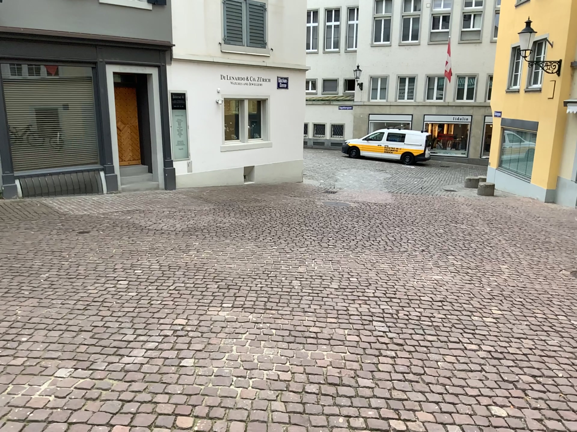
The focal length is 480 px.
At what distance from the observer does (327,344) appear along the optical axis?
142 inches

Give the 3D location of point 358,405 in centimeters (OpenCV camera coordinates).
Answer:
(44, 110, 280)

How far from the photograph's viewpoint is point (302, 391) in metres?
2.90

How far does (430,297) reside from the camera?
500 centimetres

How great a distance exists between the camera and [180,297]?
4.64m

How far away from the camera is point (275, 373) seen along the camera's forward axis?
10.2 ft

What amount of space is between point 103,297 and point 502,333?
363 cm

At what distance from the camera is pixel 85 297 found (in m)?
4.56

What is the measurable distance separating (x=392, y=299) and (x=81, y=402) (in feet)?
10.3

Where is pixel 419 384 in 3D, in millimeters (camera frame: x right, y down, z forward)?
(875, 1090, 3100)

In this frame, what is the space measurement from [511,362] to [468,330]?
0.59 meters

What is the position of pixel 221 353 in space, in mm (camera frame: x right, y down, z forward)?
(-438, 957, 3348)

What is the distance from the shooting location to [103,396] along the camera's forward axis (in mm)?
2732

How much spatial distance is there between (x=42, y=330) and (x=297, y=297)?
7.52 feet

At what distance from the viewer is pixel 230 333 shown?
371 cm

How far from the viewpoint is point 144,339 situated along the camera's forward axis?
11.6 feet

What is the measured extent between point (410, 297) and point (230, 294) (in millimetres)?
1854
